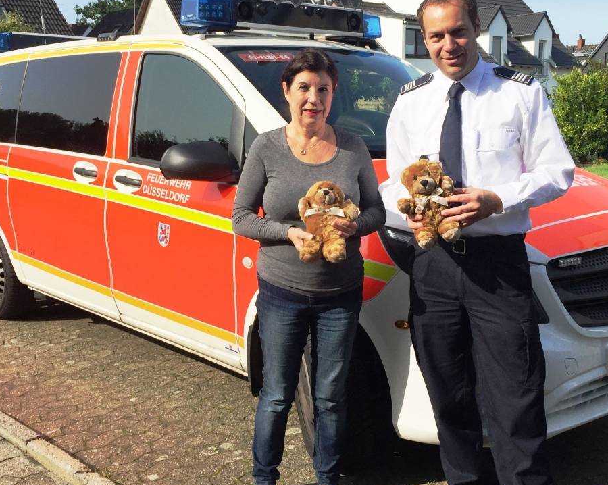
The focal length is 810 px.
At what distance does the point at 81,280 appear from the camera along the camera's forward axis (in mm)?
4853

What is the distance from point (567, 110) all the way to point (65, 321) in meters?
15.7

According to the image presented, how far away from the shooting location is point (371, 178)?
119 inches

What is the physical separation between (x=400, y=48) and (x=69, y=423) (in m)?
39.7

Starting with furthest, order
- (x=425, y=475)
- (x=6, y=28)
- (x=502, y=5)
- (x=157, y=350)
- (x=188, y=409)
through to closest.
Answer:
(x=502, y=5) > (x=6, y=28) > (x=157, y=350) > (x=188, y=409) > (x=425, y=475)

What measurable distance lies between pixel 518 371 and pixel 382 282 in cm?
66

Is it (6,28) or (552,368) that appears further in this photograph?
(6,28)

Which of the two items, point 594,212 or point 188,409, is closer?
point 594,212

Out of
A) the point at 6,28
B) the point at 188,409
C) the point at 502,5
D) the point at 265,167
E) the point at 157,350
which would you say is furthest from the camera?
the point at 502,5

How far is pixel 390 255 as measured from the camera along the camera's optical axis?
122 inches

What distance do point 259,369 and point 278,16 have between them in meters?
2.11

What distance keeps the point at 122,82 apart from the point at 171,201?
0.90m

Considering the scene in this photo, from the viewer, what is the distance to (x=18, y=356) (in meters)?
5.35

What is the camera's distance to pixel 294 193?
2912mm

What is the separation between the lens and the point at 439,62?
9.01 feet

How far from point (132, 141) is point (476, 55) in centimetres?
221

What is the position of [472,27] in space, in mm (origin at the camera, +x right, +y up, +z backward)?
(564, 721, -2698)

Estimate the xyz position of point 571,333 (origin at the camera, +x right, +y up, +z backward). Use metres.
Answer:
(1.03, -0.35, -3.08)

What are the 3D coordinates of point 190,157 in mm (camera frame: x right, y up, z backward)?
(-477, 355, -3399)

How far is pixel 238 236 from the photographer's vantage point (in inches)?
142

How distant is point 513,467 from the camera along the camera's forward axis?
8.97 feet

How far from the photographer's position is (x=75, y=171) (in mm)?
4706

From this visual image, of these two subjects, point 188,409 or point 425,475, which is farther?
point 188,409
